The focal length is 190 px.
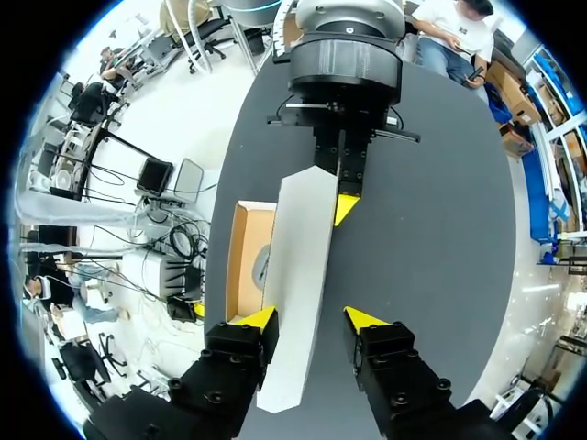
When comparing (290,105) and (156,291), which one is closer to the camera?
(290,105)

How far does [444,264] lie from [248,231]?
1.162ft

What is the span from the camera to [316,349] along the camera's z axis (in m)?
0.29

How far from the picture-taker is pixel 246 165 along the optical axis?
32.0 cm

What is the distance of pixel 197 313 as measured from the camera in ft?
3.37

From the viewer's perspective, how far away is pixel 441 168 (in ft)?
0.97

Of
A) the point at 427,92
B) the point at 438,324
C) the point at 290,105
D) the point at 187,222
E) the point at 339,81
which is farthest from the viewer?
the point at 187,222

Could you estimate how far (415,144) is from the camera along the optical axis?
303mm

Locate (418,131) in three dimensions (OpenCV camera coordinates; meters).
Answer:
(0.226, -0.209, 0.304)

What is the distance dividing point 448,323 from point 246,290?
390mm

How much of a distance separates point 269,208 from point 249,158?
11.4 centimetres

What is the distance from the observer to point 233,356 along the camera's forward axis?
0.07 meters

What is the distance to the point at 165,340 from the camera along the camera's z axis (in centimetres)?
110.4

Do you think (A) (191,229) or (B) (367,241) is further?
(A) (191,229)

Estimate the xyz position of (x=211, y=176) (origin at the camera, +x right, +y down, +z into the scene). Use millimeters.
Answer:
(-572, -346, 1014)

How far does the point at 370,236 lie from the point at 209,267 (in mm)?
283

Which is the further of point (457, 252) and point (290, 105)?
point (457, 252)

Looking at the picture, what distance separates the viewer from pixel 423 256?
290 millimetres

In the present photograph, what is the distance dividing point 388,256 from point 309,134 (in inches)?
9.94

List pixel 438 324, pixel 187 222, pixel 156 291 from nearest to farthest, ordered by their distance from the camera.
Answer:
pixel 438 324
pixel 156 291
pixel 187 222

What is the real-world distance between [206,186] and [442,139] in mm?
1135

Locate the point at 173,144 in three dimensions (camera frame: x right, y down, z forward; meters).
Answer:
(-1.098, -0.741, 1.177)

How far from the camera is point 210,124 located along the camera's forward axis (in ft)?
3.81
